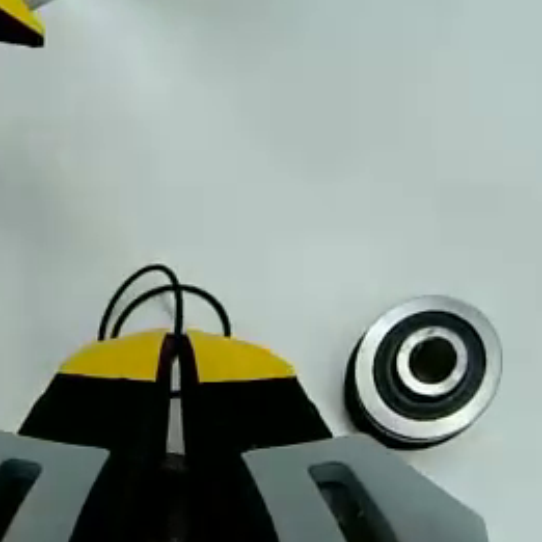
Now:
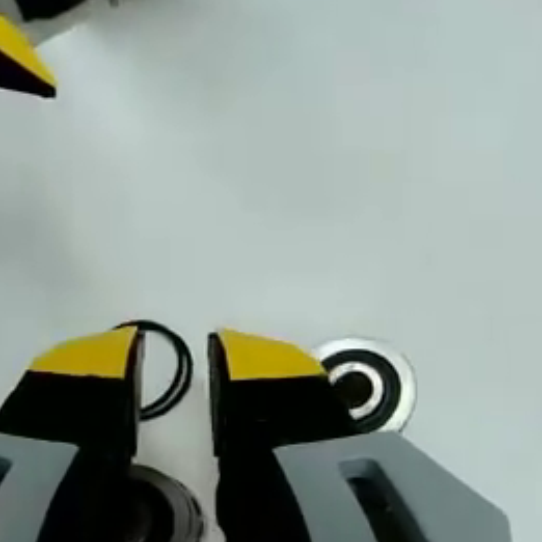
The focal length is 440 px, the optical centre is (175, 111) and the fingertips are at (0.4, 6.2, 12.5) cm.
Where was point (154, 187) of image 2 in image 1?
[182, 140]
